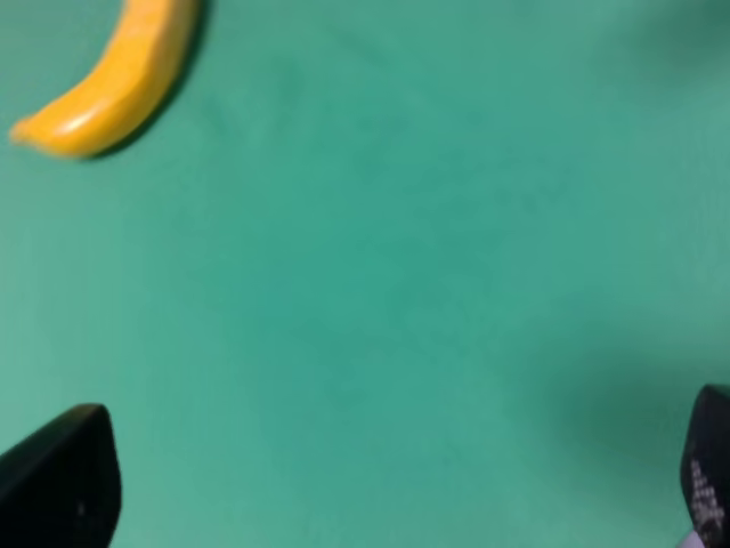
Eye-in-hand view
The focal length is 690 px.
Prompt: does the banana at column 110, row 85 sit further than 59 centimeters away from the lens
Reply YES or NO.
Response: NO

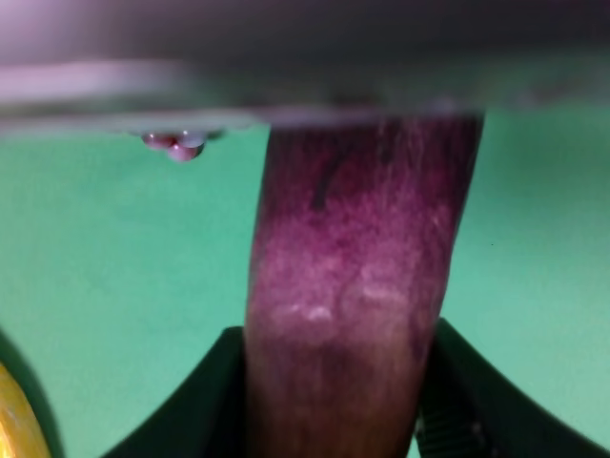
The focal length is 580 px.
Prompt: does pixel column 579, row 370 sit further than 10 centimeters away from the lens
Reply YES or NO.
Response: YES

